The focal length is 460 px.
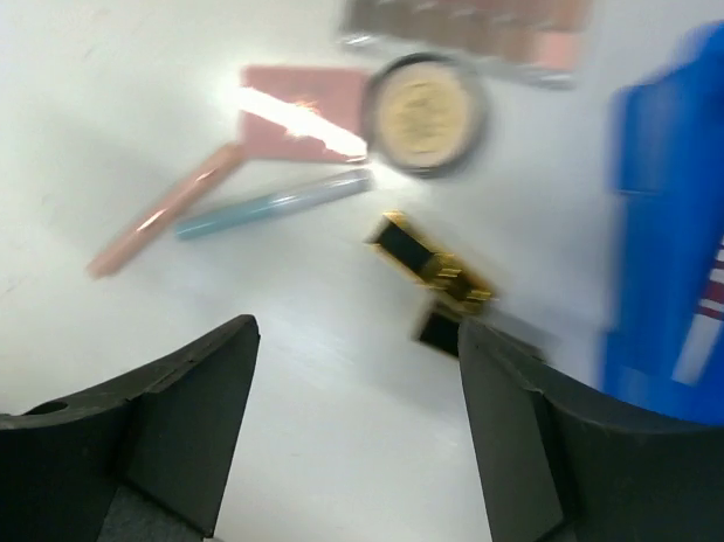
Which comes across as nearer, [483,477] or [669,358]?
[483,477]

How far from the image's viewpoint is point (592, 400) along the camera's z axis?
8.0 centimetres

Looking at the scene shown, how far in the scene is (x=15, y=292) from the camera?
32.8 cm

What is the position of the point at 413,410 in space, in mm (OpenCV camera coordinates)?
(32, 88, 287)

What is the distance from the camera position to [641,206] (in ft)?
0.717

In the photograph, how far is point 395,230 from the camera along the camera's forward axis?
0.251m

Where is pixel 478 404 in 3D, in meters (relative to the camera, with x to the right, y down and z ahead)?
(0.031, 0.036, 0.122)

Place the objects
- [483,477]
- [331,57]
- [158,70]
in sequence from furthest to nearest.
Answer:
[158,70], [331,57], [483,477]

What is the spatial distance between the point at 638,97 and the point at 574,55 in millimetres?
39

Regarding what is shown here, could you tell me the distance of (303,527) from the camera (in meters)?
0.317

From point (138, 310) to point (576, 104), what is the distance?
0.298 m

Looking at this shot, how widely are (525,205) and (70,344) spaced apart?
31.8 cm

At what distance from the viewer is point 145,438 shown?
0.264 feet

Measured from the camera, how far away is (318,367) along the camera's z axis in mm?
294

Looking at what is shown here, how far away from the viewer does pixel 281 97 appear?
26.8cm

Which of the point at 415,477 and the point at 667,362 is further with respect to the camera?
the point at 415,477

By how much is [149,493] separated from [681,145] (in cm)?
21.0
